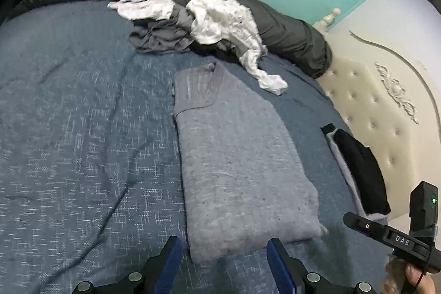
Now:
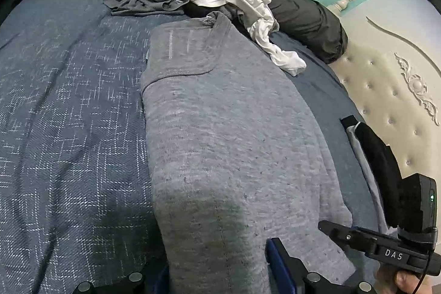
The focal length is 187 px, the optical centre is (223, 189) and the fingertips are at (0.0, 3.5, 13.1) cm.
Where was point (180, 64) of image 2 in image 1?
[195, 100]
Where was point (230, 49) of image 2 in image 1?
[224, 87]
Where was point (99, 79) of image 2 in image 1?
[146, 105]
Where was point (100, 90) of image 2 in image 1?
[148, 112]
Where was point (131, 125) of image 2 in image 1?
[169, 133]
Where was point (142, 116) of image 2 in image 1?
[175, 129]
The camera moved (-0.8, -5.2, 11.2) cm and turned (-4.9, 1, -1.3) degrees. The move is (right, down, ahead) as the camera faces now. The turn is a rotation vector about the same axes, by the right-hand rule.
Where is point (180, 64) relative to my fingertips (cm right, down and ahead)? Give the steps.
In image 1: (195, 100)
Lens distortion: too large to triangulate
Depth by eye ≈ 11.5 cm
Right of the camera ≈ -3.3 cm
Down from the camera ≈ -9.5 cm
Offset = (right, down, depth) − fingertips = (-3.3, -9.5, 11.5) − (0.0, 3.5, 13.1) = (-3.3, -13.0, -1.6) cm
Between the fingers? no
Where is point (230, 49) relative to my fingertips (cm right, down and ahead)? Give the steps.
In image 1: (224, 87)
Lens distortion: too large to triangulate
Depth by eye ≈ 15.6 cm
Right of the camera ≈ 0.7 cm
Down from the camera ≈ -14.8 cm
Offset = (right, down, depth) − fingertips = (0.7, -14.8, 15.6) − (0.0, 3.5, 13.1) = (0.7, -18.3, 2.5) cm
Between the fingers? no
